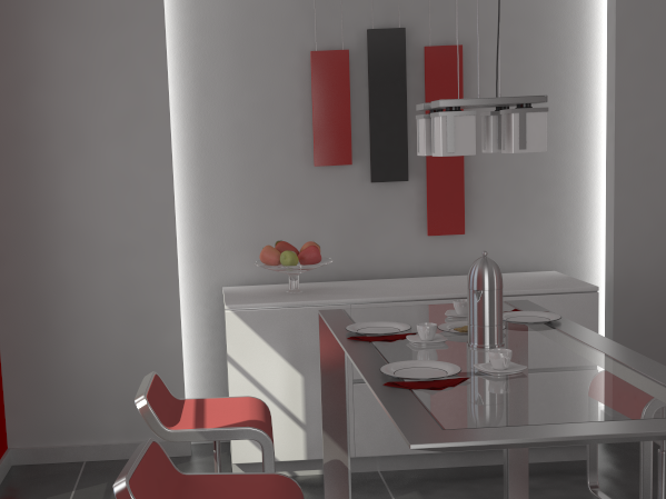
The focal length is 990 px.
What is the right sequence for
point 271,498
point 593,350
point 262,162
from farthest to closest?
point 262,162, point 593,350, point 271,498

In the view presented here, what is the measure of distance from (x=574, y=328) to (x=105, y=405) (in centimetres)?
277

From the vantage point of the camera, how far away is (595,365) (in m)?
2.73

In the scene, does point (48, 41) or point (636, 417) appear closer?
point (636, 417)

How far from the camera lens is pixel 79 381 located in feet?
16.7

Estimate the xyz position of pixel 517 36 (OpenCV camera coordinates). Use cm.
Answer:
(97, -113, 540)

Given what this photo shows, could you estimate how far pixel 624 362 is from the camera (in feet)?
9.04

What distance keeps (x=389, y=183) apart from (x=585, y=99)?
3.75ft

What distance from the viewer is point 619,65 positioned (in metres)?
5.27

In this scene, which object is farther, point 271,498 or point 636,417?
point 271,498

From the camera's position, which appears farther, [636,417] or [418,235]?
[418,235]

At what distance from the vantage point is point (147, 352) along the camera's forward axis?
16.8ft

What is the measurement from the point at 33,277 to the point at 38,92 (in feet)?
3.09

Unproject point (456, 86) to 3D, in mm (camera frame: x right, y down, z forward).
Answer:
(645, -861, 5322)

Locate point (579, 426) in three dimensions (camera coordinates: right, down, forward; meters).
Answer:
(0.53, 0.38, 2.17)

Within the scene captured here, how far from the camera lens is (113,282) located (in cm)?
505

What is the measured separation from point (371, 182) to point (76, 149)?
158cm

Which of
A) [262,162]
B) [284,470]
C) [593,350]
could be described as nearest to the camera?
[593,350]

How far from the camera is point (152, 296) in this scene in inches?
200

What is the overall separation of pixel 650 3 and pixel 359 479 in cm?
283

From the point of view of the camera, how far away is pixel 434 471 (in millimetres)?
4875

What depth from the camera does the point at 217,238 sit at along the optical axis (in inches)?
209

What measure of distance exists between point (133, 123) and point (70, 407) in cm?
152
